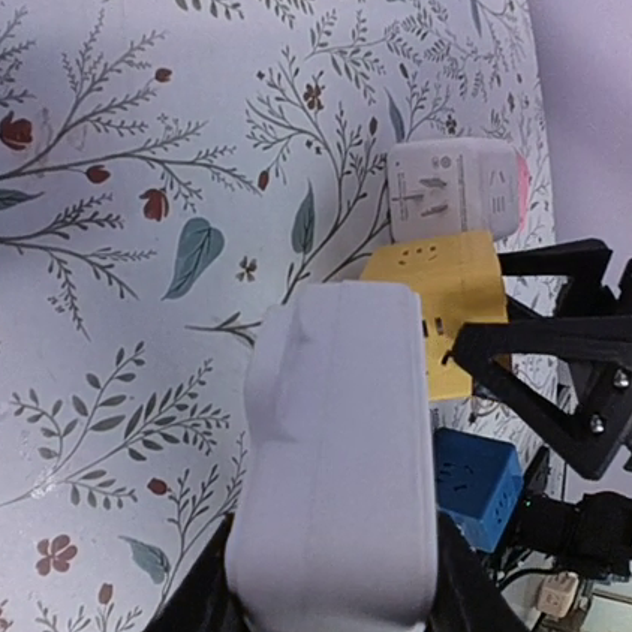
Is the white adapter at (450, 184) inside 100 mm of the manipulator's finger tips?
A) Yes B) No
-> B)
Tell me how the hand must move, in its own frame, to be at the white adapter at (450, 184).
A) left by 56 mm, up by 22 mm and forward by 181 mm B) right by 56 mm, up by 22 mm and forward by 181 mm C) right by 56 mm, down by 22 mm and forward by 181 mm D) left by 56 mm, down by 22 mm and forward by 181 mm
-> B)
